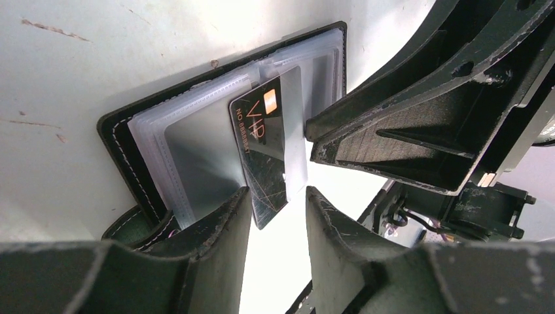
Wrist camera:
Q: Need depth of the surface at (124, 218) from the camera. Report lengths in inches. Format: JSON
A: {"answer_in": 4.6}
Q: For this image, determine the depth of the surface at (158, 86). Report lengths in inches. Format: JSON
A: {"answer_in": 4.3}
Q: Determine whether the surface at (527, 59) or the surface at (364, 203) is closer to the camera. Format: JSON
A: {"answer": "surface at (527, 59)"}
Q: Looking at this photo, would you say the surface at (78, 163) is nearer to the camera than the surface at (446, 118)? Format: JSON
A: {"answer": true}
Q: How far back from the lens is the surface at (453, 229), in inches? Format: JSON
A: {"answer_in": 15.0}
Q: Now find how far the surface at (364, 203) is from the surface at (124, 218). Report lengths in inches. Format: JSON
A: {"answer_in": 11.5}
